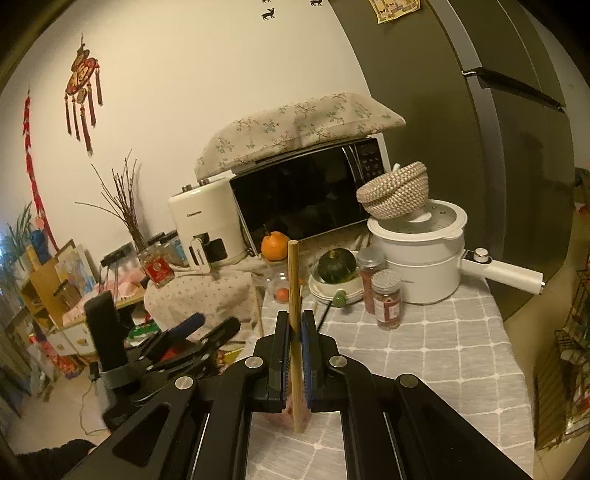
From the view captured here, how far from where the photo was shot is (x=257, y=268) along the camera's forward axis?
2.360 feet

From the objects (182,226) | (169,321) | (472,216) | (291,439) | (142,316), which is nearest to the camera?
(291,439)

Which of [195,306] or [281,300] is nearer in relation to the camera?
[281,300]

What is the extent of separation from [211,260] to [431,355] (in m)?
0.67

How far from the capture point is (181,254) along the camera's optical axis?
794 mm

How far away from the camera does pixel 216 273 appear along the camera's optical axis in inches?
28.52

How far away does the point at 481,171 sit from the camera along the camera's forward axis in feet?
1.28

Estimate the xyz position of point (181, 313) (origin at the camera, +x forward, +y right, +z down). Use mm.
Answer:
(722, -409, 193)

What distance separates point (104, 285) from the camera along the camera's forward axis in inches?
32.42

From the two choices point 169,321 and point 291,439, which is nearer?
point 291,439

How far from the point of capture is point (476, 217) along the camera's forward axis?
46.9 cm

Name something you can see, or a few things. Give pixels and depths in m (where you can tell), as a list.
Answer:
- green squash (337, 266): 0.536 m
- upright wooden chopstick (293, 281)
- grey checked tablecloth (424, 355): 0.345 m
- white pot (420, 259): 0.387 m

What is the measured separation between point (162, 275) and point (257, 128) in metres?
0.61

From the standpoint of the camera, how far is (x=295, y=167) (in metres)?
0.58

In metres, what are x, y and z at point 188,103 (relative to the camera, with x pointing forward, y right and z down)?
(0.708, -0.456, -0.658)

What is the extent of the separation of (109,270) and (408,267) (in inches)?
50.44

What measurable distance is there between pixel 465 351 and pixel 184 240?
2.725 ft

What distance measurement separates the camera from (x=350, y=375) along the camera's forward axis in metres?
0.07
